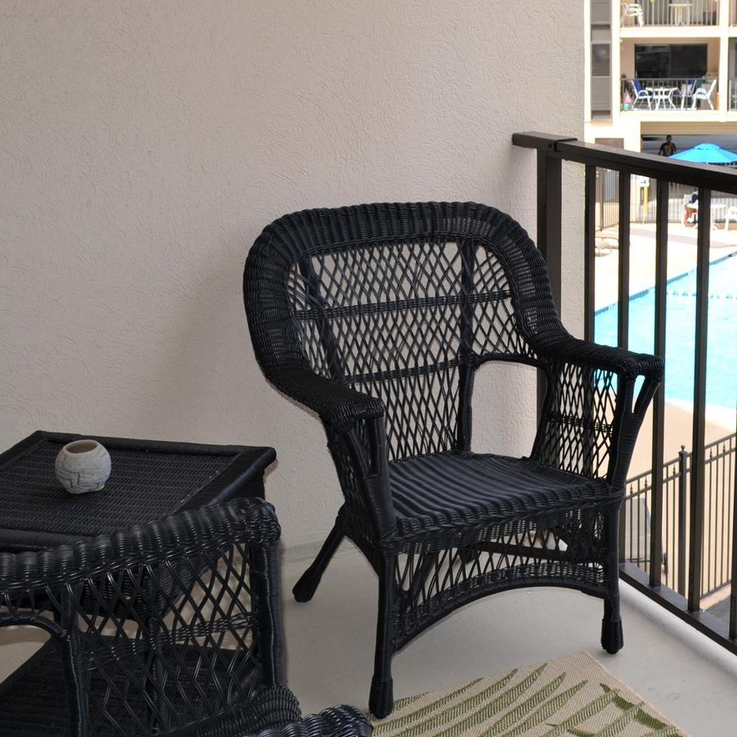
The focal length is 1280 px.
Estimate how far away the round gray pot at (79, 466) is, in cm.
224.8
